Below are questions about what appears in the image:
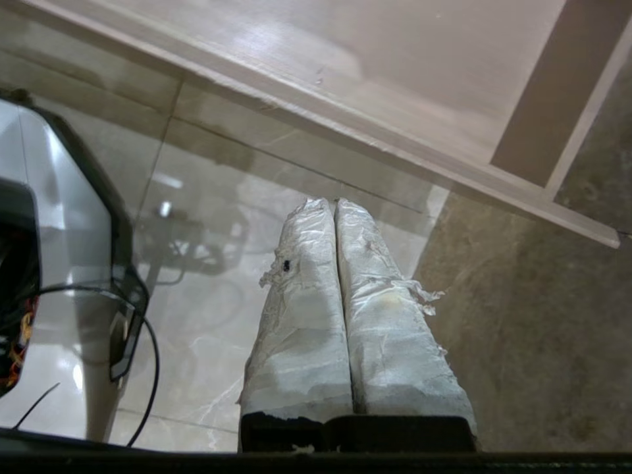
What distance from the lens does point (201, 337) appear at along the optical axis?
0.848 metres

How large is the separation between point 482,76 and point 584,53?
113 mm

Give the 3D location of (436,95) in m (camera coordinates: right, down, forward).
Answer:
(0.156, -0.185, 0.563)

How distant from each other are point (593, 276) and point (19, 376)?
0.757m

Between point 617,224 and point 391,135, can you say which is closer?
point 391,135

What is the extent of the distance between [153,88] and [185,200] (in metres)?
0.200

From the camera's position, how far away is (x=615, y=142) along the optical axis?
58.1cm

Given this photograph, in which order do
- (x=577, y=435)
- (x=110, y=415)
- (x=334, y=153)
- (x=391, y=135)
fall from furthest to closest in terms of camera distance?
1. (x=334, y=153)
2. (x=110, y=415)
3. (x=577, y=435)
4. (x=391, y=135)

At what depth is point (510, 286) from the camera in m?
0.669

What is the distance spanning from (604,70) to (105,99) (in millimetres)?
711

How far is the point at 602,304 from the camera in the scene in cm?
52.7

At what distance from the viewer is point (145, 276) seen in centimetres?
79.2

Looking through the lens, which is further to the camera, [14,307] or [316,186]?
[316,186]

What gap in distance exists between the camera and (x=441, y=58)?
55.3cm

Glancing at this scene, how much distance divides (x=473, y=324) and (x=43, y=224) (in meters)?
0.648

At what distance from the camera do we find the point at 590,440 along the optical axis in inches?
19.13

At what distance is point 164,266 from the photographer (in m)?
0.795

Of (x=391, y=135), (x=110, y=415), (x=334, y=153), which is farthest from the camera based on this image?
(x=334, y=153)

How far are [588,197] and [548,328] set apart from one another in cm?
18.6

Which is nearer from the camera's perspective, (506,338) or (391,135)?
(391,135)

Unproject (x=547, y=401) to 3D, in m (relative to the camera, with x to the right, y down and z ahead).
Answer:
(0.292, 0.208, 0.548)

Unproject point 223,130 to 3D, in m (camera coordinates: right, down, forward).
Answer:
(-0.167, -0.191, 0.760)

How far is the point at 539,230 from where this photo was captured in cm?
65.6
